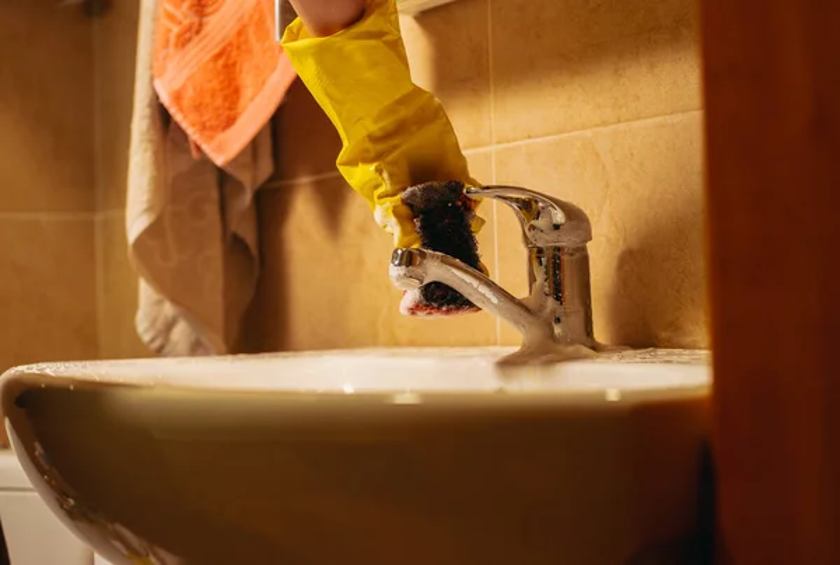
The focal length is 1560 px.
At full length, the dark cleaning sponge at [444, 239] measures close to 9.4 centimeters.
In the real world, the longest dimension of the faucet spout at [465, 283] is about 11.6 centimeters.
